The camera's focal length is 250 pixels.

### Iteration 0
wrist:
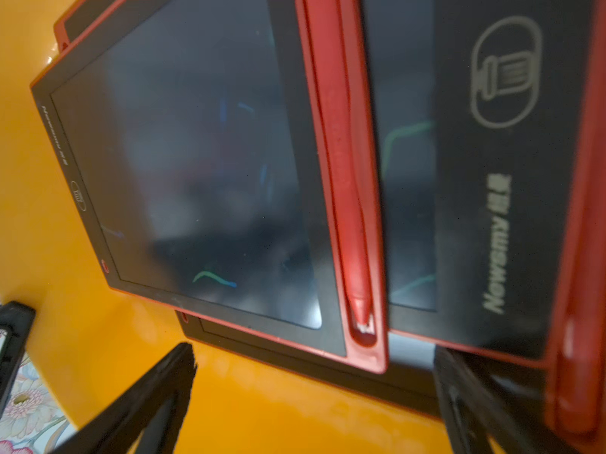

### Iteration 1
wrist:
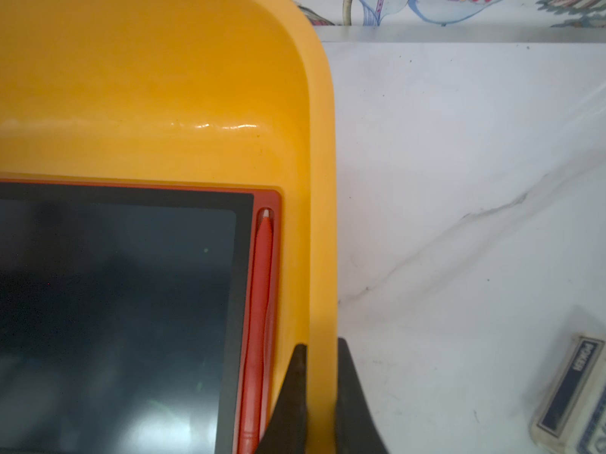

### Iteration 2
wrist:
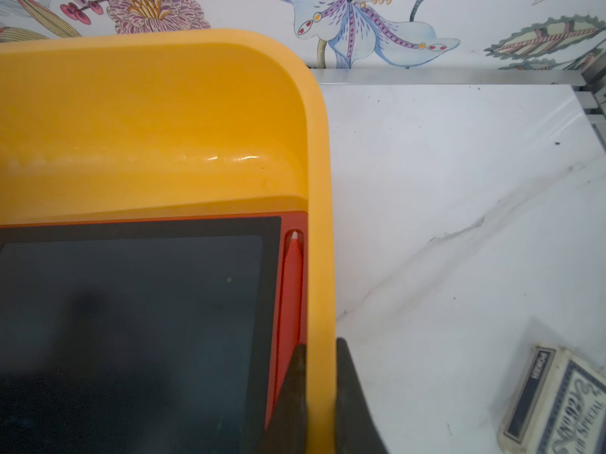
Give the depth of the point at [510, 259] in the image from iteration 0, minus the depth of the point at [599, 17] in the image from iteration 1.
-165 mm
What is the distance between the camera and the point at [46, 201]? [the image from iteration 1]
Around 150 mm
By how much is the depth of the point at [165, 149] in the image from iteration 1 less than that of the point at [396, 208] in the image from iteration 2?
38 mm
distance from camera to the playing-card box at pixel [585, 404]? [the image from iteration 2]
Around 138 mm
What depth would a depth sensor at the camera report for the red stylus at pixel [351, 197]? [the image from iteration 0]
Around 74 mm
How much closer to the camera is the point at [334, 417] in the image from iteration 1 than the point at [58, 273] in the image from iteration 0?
117 mm
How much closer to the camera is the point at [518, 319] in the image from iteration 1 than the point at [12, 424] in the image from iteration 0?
408 mm
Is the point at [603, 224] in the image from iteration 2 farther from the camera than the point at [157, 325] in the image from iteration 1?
Yes
